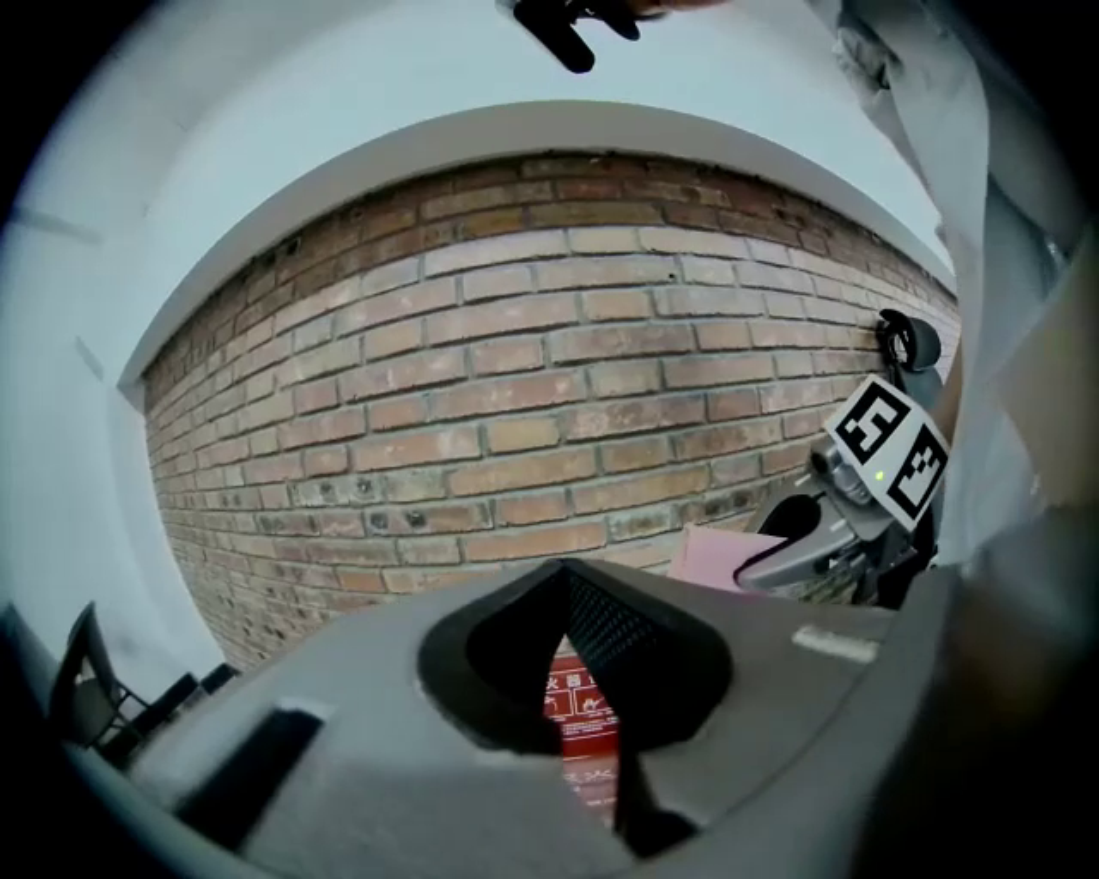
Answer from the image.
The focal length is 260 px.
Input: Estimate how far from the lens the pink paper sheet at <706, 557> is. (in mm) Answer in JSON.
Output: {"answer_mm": 178}
